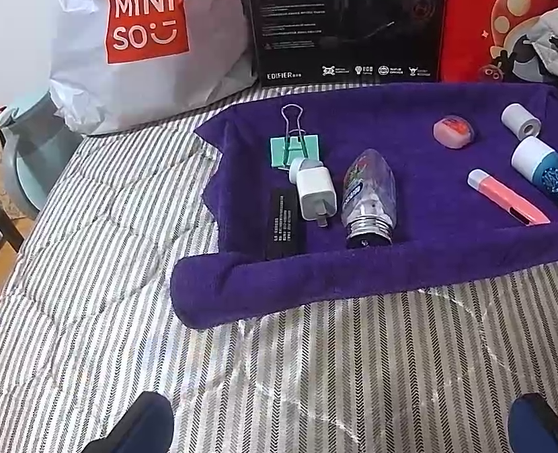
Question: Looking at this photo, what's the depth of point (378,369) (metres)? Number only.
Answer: 0.225

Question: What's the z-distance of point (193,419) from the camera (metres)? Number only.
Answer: 0.221

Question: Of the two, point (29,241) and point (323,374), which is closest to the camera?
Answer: point (323,374)

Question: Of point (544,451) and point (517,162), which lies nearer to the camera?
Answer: point (544,451)

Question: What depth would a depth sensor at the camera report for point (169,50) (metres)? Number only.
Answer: 0.380

